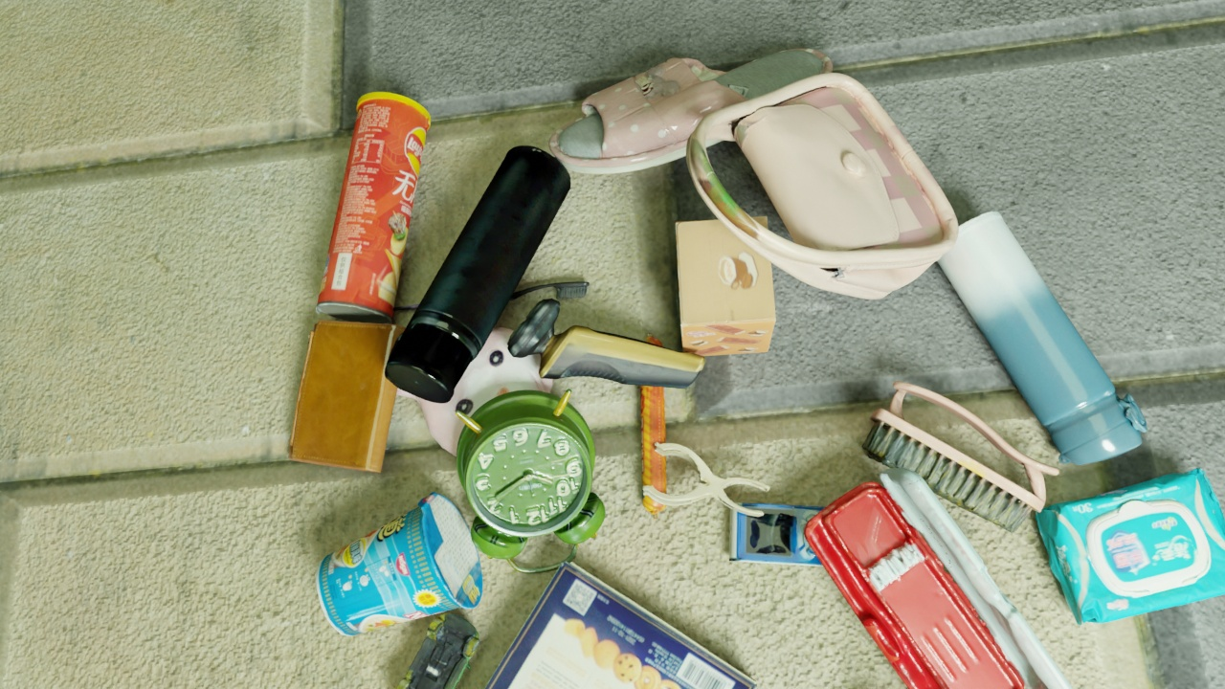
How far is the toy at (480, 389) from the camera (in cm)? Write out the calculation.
Edges: (428, 428), (537, 356)
Real size parallel to the image plane ≈ 11.6 cm
Size in pixels = √((537 - 428)² + (428 - 356)²) = 131 px
Focal length ≈ 880 px
Depth = focal length × real size / size in pixels = 880 × 11.6 / 131 = 77.9 cm
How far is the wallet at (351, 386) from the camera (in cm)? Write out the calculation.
Edges: (359, 322), (335, 466)
Real size parallel to the image plane ≈ 13.2 cm
Size in pixels = √((359 - 335)² + (466 - 322)²) = 146 px
Depth = focal length × real size / size in pixels = 880 × 13.2 / 146 = 79.6 cm
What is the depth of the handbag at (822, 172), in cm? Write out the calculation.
Edges: (739, 102), (884, 297)
Real size parallel to the image plane ≈ 19.7 cm
Size in pixels = √((884 - 739)² + (297 - 102)²) = 243 px
Depth = focal length × real size / size in pixels = 880 × 19.7 / 243 = 71.3 cm
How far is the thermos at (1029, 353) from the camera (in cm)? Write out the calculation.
Edges: (967, 221), (1115, 457)
Real size parallel to the image plane ≈ 23.0 cm
Size in pixels = √((1115 - 967)² + (457 - 221)²) = 279 px
Depth = focal length × real size / size in pixels = 880 × 23.0 / 279 = 72.5 cm
